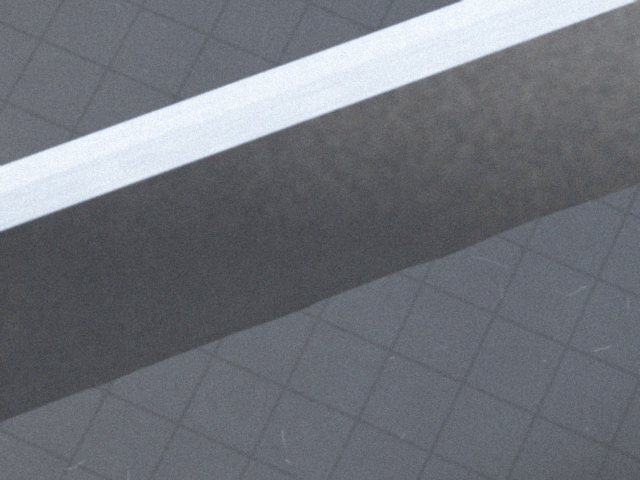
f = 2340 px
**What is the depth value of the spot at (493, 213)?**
approx. 0.736 m

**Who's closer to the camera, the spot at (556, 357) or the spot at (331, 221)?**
the spot at (331, 221)

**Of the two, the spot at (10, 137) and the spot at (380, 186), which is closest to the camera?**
the spot at (380, 186)

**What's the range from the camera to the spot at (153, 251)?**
approx. 0.658 m

